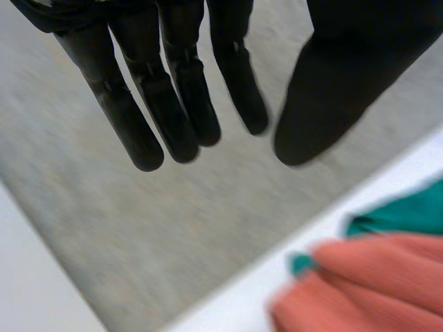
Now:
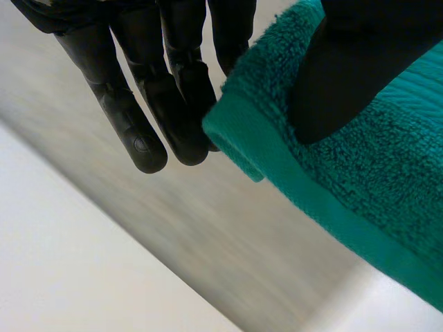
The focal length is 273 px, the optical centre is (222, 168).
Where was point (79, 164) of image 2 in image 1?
out of view
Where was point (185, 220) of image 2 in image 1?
[49, 177]
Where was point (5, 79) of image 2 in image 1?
out of view
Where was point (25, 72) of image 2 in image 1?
out of view
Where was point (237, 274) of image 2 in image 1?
[85, 241]
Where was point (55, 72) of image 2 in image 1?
out of view
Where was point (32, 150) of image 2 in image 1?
out of view
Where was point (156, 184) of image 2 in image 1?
[28, 134]
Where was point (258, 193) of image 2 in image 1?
[129, 172]
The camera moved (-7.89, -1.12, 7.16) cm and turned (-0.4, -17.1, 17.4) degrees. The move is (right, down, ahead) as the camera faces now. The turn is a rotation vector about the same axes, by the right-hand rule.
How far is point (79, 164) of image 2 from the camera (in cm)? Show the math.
Same point in image 1: out of view, so can't triangulate
Depth by eye ≈ 56.1 cm
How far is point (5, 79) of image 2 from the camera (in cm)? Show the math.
Same point in image 1: out of view, so can't triangulate
Depth by eye ≈ 57.9 cm
